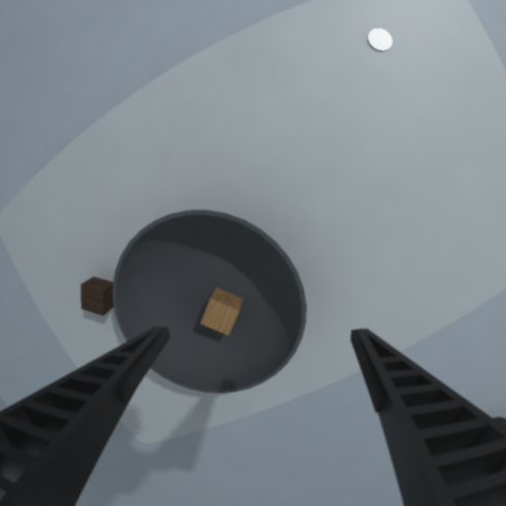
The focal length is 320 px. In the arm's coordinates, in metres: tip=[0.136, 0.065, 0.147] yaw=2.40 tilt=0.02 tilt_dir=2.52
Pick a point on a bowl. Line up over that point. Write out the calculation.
Bowl: pixel (181, 290)
Going straight down, the gripper lands at: (269, 251)
Error right in the image ≈ -0.072 m
Error up in the image ≈ -0.036 m
Image right, in the arm's axes = (cos(yaw), sin(yaw)) = (cos(2.40), sin(2.40)) = (-0.737, 0.675)
Image up, in the arm's axes = (-sin(yaw), cos(yaw)) = (-0.675, -0.737)
Move = error right × image right + error up × image up = -0.072 × (-0.737, 0.675) + (-0.036) × (-0.675, -0.737) = (0.077, -0.022) m
Goal = tip + move = (0.136, 0.065) + (0.077, -0.022) = (0.213, 0.043) m
Length of the move = √(0.077² + (-0.022)²) = 0.080 m
Lined up before moving (within 0.02 m)? 0.080 ≥ 0.02, so no
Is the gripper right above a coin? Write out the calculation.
Coin: pixel (380, 39)
Going straight down, the gripper lands at: (269, 251)
Error right in the image ≈ 0.085 m
Error up in the image ≈ 0.162 m
Image right, in the arm's axes = (cos(yaw), sin(yaw)) = (cos(2.40), sin(2.40)) = (-0.737, 0.675)
Image up, in the arm's axes = (-sin(yaw), cos(yaw)) = (-0.675, -0.737)
Move = error right × image right + error up × image up = 0.085 × (-0.737, 0.675) + 0.162 × (-0.675, -0.737) = (-0.172, -0.062) m
Goal = tip + move = (0.136, 0.065) + (-0.172, -0.062) = (-0.036, 0.003) m
Length of the move = √((-0.172)² + (-0.062)²) = 0.183 m
Lined up (within 0.02 m)? 0.183 ≥ 0.02, so no
